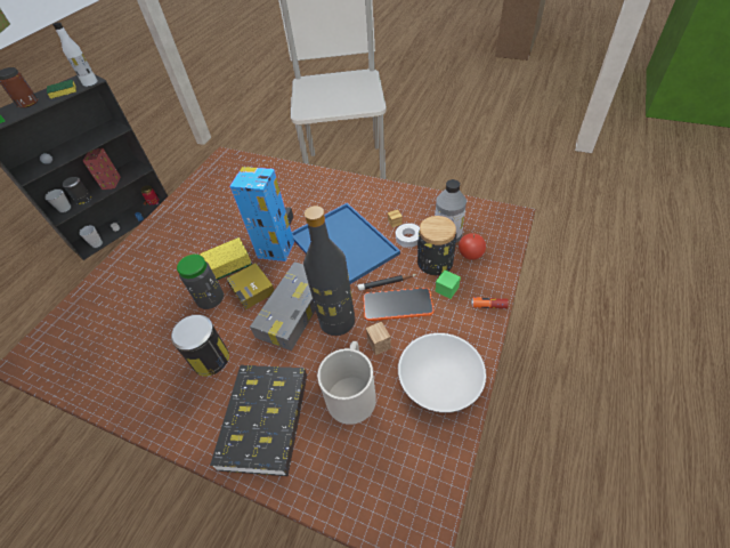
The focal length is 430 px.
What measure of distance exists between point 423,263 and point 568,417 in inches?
36.56

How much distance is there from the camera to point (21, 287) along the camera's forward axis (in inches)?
80.85

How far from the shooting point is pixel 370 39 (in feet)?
6.87

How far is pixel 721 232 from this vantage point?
6.426 feet

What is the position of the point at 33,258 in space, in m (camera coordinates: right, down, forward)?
(-1.657, -0.077, 2.173)

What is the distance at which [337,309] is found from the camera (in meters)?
0.82

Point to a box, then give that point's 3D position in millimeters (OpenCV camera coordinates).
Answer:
(251, 285), at (-247, 26, 947)

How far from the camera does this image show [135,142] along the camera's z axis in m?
2.10

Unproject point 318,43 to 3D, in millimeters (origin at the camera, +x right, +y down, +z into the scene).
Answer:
(-224, -1113, 2103)

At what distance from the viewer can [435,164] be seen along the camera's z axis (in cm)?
242.6

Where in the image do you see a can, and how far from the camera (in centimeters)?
(200, 345), 76.9 centimeters

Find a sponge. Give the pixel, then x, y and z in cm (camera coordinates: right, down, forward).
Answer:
(227, 258), at (-31.3, -3.5, 99.0)

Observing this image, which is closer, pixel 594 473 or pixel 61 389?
pixel 61 389

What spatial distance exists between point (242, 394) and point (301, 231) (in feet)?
1.46

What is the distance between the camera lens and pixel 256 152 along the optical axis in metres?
2.63

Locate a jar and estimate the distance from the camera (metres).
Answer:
[200,281], 0.879 metres

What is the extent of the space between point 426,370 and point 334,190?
58.5 centimetres

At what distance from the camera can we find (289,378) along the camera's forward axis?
79.8 cm

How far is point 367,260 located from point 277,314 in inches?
9.87

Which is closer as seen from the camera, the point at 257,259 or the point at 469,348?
the point at 469,348

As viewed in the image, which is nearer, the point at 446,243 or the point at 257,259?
the point at 446,243
